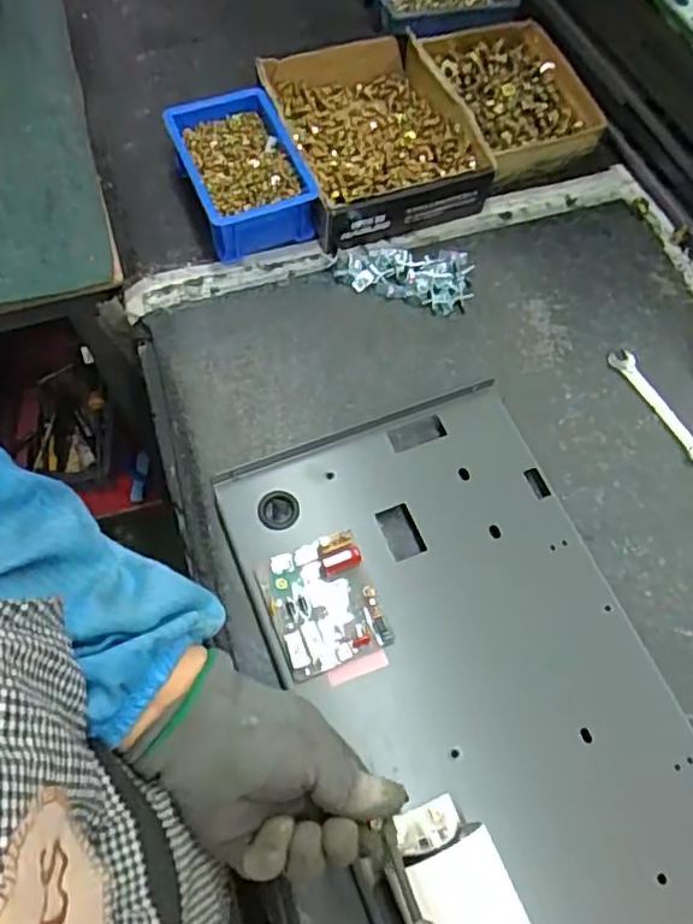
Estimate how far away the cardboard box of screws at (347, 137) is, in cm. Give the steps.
Edge pixels: (347, 44), (418, 230)
Actual size ≈ 18.4 cm
Size in the image = √((418 − 347)² + (230 − 44)²) = 199 px
Focal length ≈ 680 px
Distance = focal length × actual size / size in the image = 680 × 18.4 / 199 = 62.9 cm
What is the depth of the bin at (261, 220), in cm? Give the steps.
Edge pixels: (218, 95), (280, 247)
Actual size ≈ 14.9 cm
Size in the image = √((280 − 218)² + (247 − 95)²) = 164 px
Distance = focal length × actual size / size in the image = 680 × 14.9 / 164 = 61.8 cm
